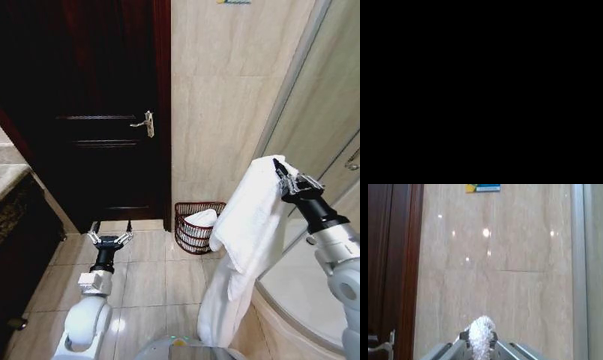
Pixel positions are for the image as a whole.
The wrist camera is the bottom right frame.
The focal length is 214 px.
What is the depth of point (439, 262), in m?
0.748
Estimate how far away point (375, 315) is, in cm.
86.2
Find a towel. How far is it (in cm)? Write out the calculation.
Position in the image: (482, 339)
Edges: (468, 337), (491, 338)
Apparent span = sqrt((491 - 468)**2 + (338 - 337)**2) = 23 px
Actual span ~ 2.1 cm
Depth = focal length * actual span / apparent span = 214 * 2.1 / 23 = 19.5 cm
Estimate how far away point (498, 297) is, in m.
0.704
